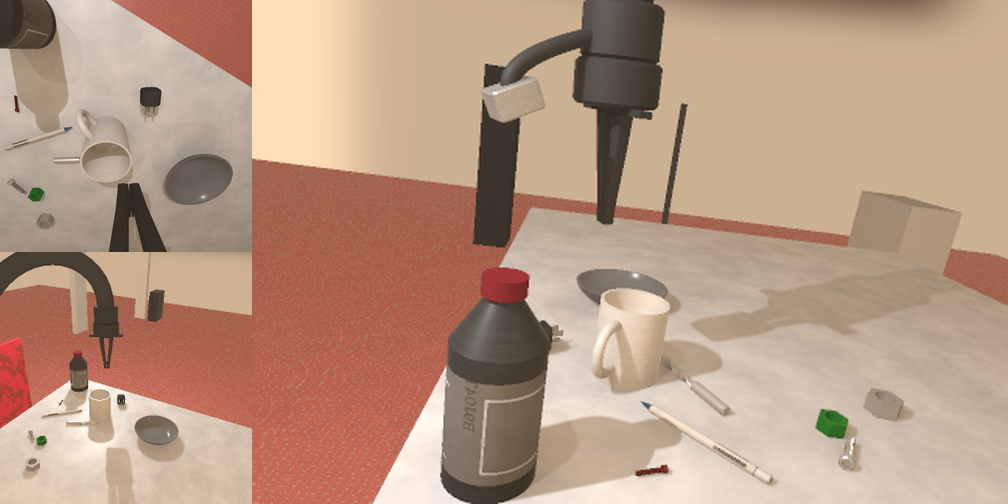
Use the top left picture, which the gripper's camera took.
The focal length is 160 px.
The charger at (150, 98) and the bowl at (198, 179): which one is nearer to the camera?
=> The charger.
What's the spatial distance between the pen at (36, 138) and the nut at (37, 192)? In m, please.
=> ~0.128 meters.
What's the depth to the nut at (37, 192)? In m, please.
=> ~0.305 meters.
